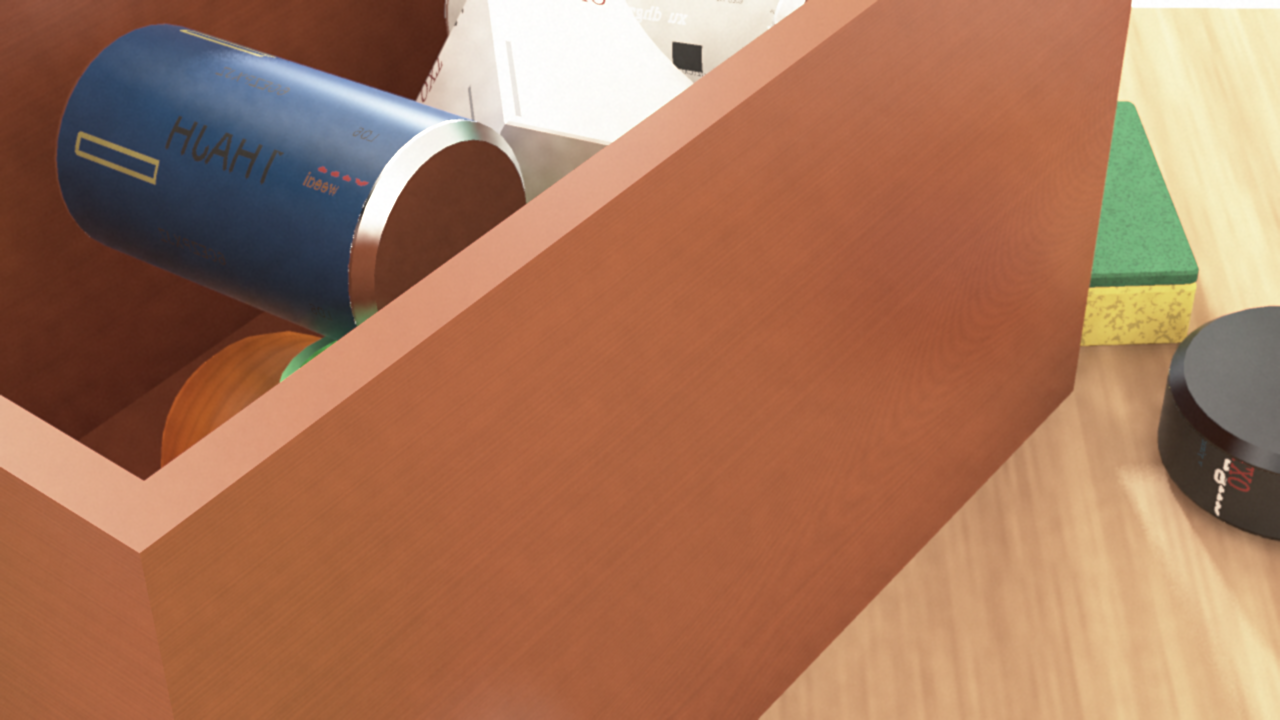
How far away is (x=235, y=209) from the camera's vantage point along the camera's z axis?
1.893 feet

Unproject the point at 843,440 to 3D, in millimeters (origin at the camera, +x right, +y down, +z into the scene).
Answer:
(56, 22, 621)

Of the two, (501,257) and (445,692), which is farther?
(445,692)

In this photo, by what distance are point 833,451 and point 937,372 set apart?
0.06 metres

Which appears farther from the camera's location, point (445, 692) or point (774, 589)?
point (774, 589)

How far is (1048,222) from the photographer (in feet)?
2.24

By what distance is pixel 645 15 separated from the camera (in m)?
0.67

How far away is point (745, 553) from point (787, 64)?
14.6 centimetres

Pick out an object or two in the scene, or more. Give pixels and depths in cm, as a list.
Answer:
- can [273,176]: 57.0 cm

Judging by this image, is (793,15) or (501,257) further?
(793,15)

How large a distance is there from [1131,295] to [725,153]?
0.30 meters

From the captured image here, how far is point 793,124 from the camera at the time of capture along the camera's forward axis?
0.52 metres

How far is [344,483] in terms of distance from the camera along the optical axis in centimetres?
43.4

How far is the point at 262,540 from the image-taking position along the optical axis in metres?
0.42

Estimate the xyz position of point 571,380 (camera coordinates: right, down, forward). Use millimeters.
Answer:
(-15, 4, 488)

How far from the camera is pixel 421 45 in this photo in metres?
0.81

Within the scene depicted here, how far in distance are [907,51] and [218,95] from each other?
7.11 inches

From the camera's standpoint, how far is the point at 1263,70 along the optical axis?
91.7cm
